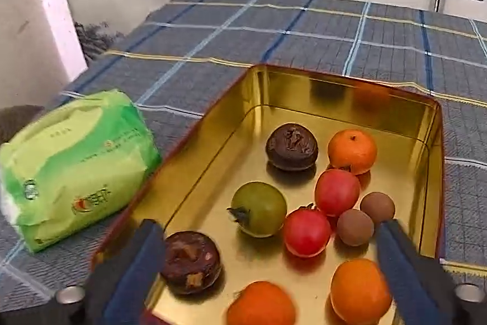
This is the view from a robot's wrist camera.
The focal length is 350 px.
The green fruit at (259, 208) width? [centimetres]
It measures about 4 cm.
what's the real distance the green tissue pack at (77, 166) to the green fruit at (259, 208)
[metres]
Approximately 0.13 m.
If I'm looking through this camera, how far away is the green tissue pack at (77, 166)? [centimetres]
The depth is 22 cm.
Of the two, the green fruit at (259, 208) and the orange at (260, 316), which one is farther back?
The green fruit is deeper.
